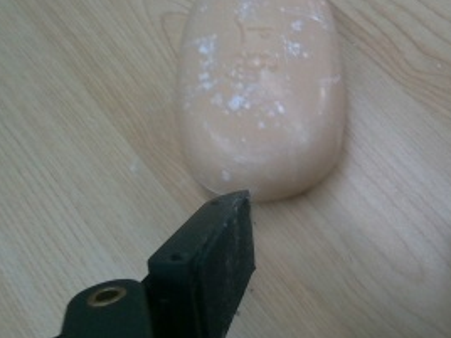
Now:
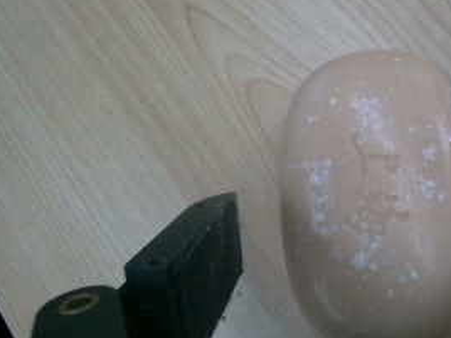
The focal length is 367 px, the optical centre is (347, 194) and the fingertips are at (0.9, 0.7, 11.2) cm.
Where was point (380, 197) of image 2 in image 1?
[254, 56]
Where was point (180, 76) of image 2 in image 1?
[102, 11]
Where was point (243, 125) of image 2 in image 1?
[156, 46]
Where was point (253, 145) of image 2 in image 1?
[164, 60]
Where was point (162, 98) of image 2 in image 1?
[83, 29]
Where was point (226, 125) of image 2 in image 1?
[141, 47]
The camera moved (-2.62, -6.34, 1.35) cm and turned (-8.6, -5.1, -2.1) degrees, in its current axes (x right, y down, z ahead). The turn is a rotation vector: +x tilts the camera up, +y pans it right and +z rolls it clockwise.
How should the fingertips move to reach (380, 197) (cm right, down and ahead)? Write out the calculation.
Match in image 1: (254, 56)
Lens distortion: small
Corrected for the turn = (254, 56) rotated by (8.6, 5.1, 2.1) degrees = (289, -11)
Shift in y = -11 - 197 = -208 px
Pixels from centre = -11 - 194 = -205 px
Depth = (focal length * move down - pixels from centre * move ahead) / shift = (367 * (-6.34) - (-205) * 1.35) / (-208) = (-2326.78 - (-276.75)) / (-208) = -2050.03 / (-208) = 9.9 cm
Right of the camera = (x - centre x) * depth / focal length = (380 - 347) * 9.9 / 367 = 0.9 cm
Down from the camera = (y - centre y) * depth / focal length = (197 - 194) * 9.9 / 367 = 0.1 cm
From the fingertips = (right, down, depth) - fingertips = (0.9, 0.1, 9.9) - (0.9, 0.7, 11.2) = (0.0, -0.6, -1.3) cm
If I closed now, would that point be between the fingertips? yes
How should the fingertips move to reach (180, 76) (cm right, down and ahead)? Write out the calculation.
Match in image 1: (102, 11)
Lens distortion: small
Corrected for the turn = (102, 11) rotated by (8.6, 5.1, 2.1) degrees = (135, -60)
Shift in y = -60 - 76 = -136 px
Pixels from centre = -60 - 194 = -254 px
Depth = (focal length * move down - pixels from centre * move ahead) / shift = (367 * (-6.34) - (-254) * 1.35) / (-136) = (-2326.78 - (-342.9)) / (-136) = -1983.88 / (-136) = 14.6 cm
Right of the camera = (x - centre x) * depth / focal length = (180 - 347) * 14.6 / 367 = -6.6 cm
Down from the camera = (y - centre y) * depth / focal length = (76 - 194) * 14.6 / 367 = -4.7 cm
From the fingertips = (right, down, depth) - fingertips = (-6.6, -4.7, 14.6) - (0.9, 0.7, 11.2) = (-7.5, -5.4, 3.4) cm
If I closed now, would that point be between the fingertips? no
